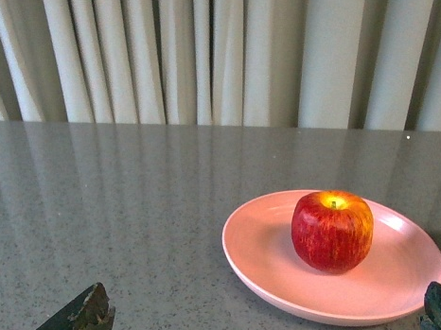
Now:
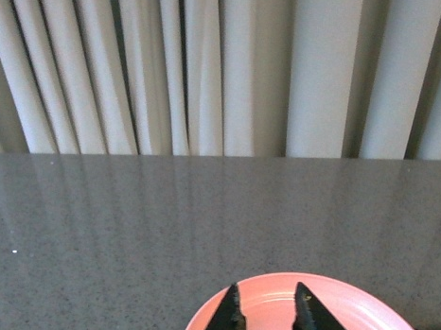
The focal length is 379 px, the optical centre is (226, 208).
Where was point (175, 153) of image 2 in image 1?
[199, 123]
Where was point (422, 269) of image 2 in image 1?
[421, 199]
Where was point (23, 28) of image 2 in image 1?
[74, 11]
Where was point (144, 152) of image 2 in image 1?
[171, 122]
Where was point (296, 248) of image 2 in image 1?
[312, 185]
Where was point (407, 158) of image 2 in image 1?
[407, 129]
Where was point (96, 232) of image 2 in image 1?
[138, 174]
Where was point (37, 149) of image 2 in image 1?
[75, 118]
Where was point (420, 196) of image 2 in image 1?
[419, 155]
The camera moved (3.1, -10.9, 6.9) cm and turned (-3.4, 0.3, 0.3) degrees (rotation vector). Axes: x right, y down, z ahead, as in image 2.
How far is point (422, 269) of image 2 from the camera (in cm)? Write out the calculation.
Match in image 1: (421, 199)
Lens distortion: small
Without the rotation = (421, 199) rotated by (3.4, -0.3, -0.3) degrees = (419, 175)
Shift in y = 175 - 269 = -94 px
Pixels from centre = 175 - 208 = -33 px
Depth = (focal length · move down - pixels from centre · move ahead) / shift = (379 · (-10.9) - (-33) · 6.9) / (-94) = (-4131.1 - (-227.7)) / (-94) = -3903.4 / (-94) = 41.5 cm
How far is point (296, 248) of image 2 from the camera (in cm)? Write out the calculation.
Match in image 1: (312, 185)
Lens distortion: small
Without the rotation = (312, 185) rotated by (3.4, -0.3, -0.3) degrees = (310, 162)
Shift in y = 162 - 248 = -86 px
Pixels from centre = 162 - 208 = -46 px
Depth = (focal length · move down - pixels from centre · move ahead) / shift = (379 · (-10.9) - (-46) · 6.9) / (-86) = (-4131.1 - (-317.4)) / (-86) = -3813.7 / (-86) = 44.3 cm
